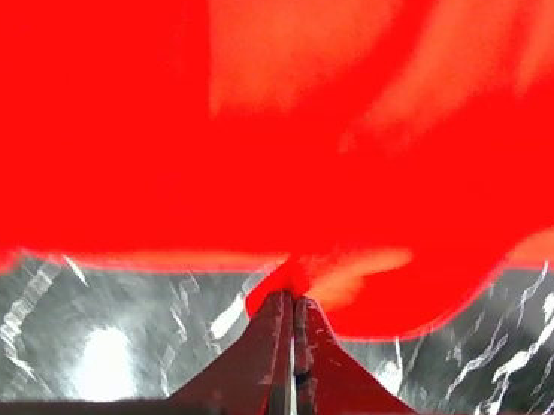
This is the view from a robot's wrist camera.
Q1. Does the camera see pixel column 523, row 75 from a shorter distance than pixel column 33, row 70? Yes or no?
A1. no

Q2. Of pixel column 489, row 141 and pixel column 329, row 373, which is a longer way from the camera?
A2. pixel column 489, row 141

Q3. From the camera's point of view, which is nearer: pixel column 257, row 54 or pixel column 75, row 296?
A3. pixel column 257, row 54

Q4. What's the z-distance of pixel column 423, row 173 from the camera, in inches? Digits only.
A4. 7.9

